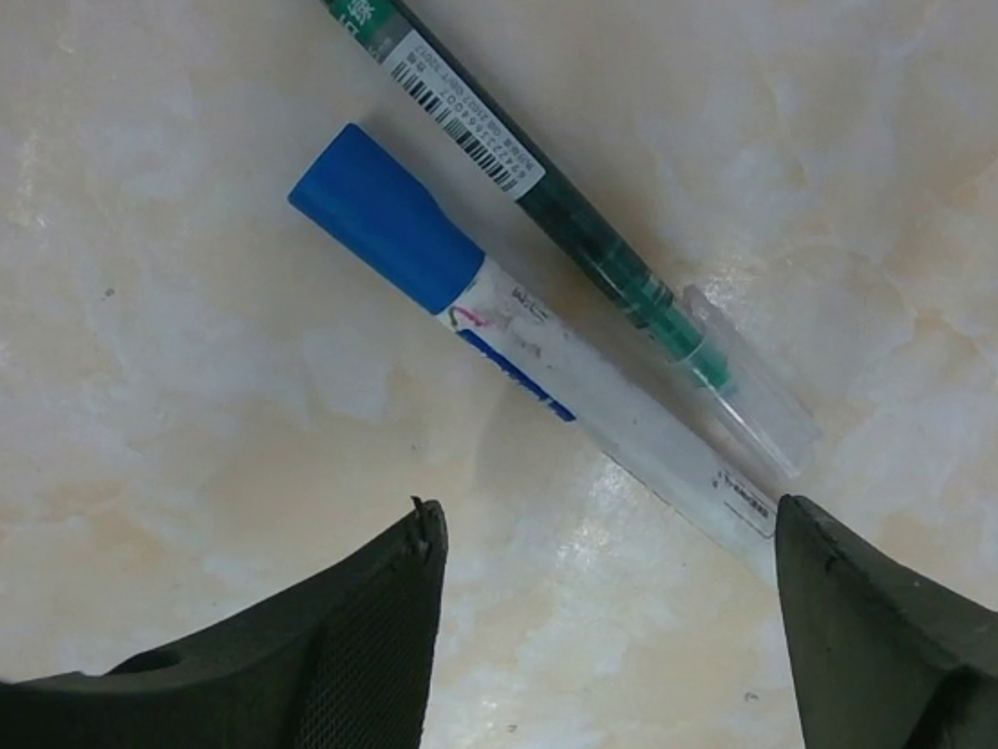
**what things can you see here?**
a green pen, a white marker with a blue cap, and gripper fingers

**What is the true length of the blue cap at (x=384, y=221), not its size in pixels, in millimeters? Format: JSON**
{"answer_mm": 31}

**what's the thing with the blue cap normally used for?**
writing or drawing

**Exceeds 30 millimetres in width: the blue cap at (x=384, y=221)? Format: JSON**
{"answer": false}

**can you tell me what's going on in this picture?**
a dark gripper is over a pale marbled surface where a green pen and a white marker with a blue cap lie side by side.

